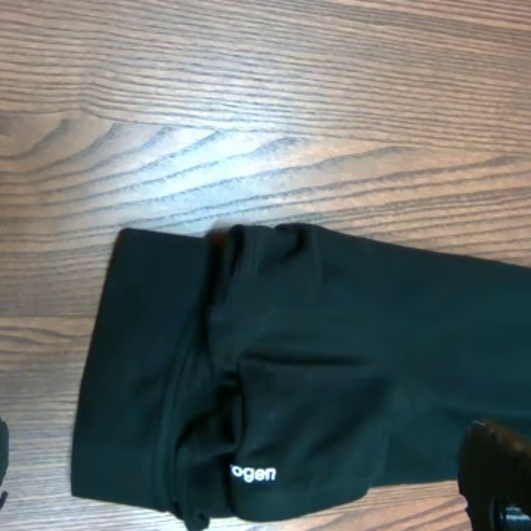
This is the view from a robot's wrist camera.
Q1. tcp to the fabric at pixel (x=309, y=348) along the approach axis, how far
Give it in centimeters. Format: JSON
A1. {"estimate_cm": 21}

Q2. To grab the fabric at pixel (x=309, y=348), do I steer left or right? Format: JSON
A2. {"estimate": "right"}

